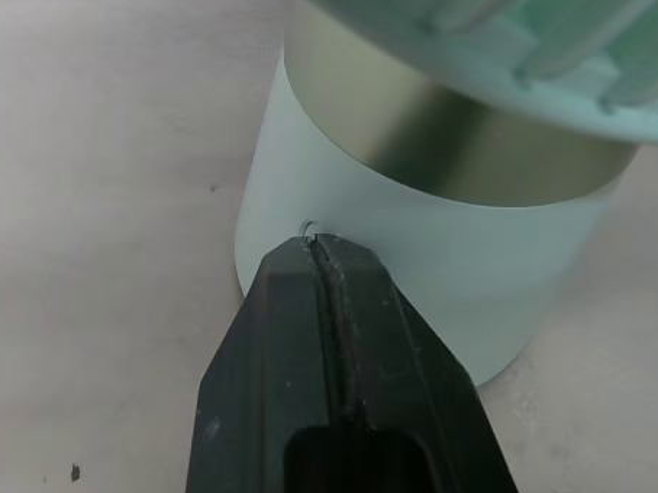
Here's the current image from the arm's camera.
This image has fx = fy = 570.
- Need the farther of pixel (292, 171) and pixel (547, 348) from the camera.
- pixel (547, 348)
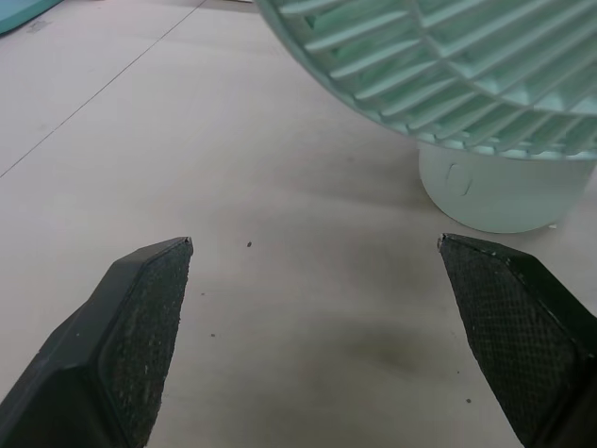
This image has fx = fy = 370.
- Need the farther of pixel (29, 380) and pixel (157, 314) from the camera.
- pixel (157, 314)
